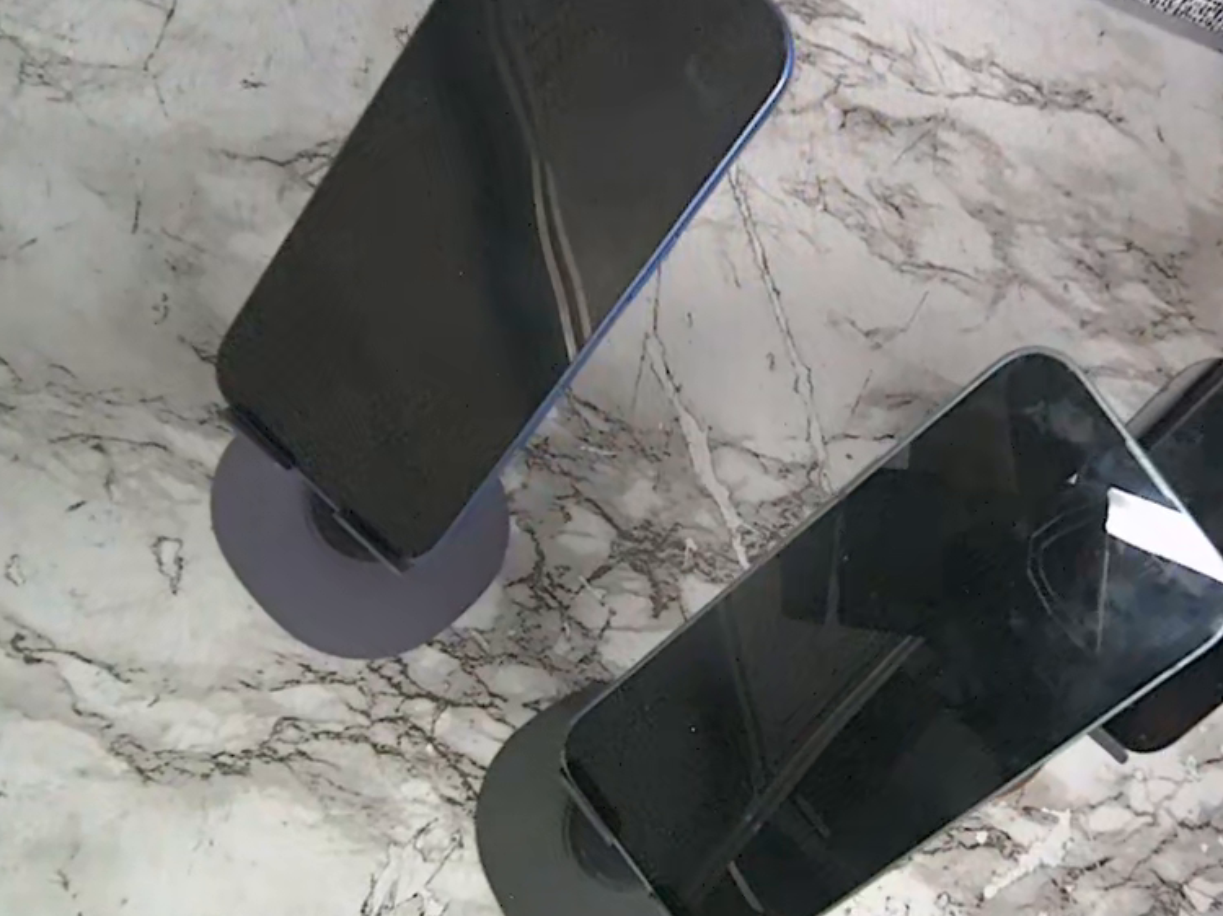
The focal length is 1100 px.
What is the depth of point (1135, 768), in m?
0.403
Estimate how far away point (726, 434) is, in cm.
38.2
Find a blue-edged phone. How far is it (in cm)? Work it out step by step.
Location: (591, 69)
Edge pixels: (366, 109), (630, 298)
Span in the image = √((630 - 366)² + (298 - 109)²) = 325 px
Actual span ≈ 7.0 cm
Depth = focal length × actual span / span in the image = 1100 × 7.0 / 325 = 23.7 cm
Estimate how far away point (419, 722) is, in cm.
31.6
